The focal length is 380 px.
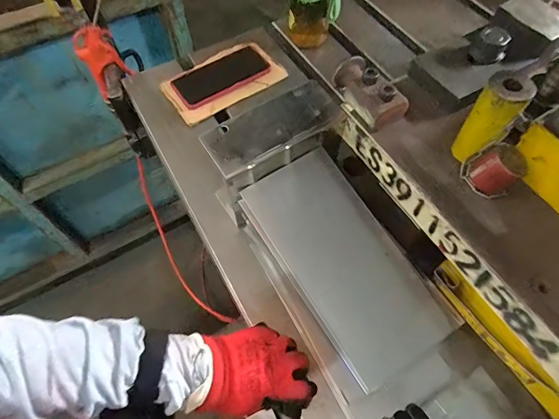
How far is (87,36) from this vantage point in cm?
64.9

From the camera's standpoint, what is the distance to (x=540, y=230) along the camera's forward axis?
375 millimetres

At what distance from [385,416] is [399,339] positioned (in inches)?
3.66

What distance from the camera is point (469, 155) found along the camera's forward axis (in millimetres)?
396

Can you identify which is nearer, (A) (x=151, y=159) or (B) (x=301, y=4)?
(B) (x=301, y=4)

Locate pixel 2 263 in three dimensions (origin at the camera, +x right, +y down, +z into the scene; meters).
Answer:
(-0.937, 0.183, 1.303)

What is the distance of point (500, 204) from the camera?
39.3 cm

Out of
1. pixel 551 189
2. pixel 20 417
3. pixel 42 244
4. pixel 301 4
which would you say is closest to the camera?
pixel 20 417

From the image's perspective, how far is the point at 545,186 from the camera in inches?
14.99

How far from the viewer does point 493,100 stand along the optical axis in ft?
1.132

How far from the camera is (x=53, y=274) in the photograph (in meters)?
1.430

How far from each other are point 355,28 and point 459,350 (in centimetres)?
56.9

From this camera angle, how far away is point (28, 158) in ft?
3.418

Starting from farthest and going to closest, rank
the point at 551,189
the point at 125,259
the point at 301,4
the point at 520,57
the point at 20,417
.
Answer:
the point at 125,259
the point at 301,4
the point at 520,57
the point at 551,189
the point at 20,417

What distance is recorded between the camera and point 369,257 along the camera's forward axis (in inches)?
19.58

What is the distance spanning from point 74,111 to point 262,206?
2.543ft

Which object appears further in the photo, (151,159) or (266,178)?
(151,159)

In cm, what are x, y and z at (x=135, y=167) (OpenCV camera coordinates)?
(-51.8, -14.9, 138.0)

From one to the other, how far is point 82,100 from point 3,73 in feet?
0.573

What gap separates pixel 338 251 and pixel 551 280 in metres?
0.228

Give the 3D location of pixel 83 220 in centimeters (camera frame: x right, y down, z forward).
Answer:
(-71.5, 4.0, 140.0)

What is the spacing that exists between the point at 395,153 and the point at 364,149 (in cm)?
4.3

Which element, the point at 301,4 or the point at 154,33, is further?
the point at 154,33
